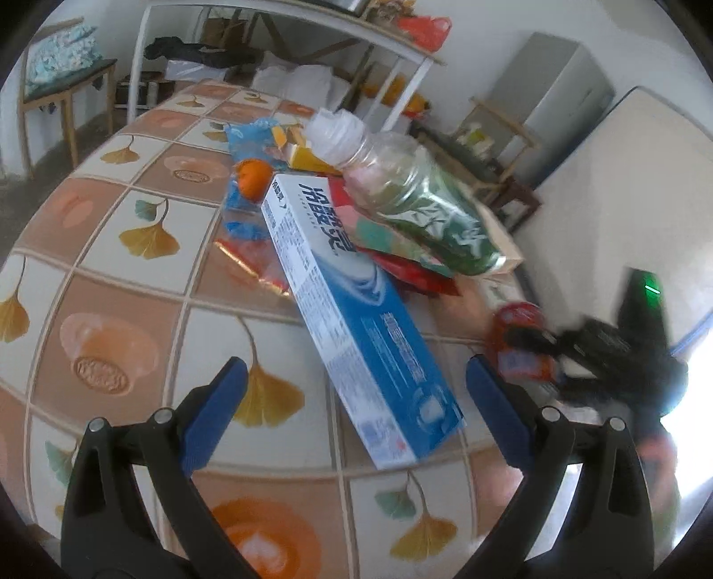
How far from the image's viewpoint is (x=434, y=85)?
1764 mm

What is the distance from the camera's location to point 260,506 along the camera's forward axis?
3.94 inches

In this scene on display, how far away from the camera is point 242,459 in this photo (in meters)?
0.11

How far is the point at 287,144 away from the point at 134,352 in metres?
0.26

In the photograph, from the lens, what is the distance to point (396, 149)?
17.6cm

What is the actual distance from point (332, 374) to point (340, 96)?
5.084ft

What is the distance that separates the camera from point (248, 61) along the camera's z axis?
90.3 cm

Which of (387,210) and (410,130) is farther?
(410,130)

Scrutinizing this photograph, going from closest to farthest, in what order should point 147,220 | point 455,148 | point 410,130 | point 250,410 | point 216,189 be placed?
1. point 250,410
2. point 147,220
3. point 216,189
4. point 455,148
5. point 410,130

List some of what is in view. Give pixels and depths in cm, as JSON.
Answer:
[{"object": "tiled leaf-pattern cloth", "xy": [134, 276], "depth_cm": 14.0}, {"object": "long blue-and-white toothpaste box", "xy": [352, 321], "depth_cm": 14.1}, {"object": "green label", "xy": [415, 196], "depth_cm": 19.1}, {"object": "orange", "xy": [254, 178], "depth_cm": 21.7}]

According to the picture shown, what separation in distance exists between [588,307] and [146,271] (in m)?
1.77

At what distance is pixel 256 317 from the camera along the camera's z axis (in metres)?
0.17

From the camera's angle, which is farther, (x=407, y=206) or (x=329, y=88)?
(x=329, y=88)

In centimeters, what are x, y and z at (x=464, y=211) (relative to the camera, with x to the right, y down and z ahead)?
(8.9, -6.1, 21.2)

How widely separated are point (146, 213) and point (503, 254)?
0.32 m

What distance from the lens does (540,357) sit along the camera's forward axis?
16.4cm

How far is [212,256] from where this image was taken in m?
0.18

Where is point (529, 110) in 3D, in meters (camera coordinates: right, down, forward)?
(1.188, -1.204, 1.331)
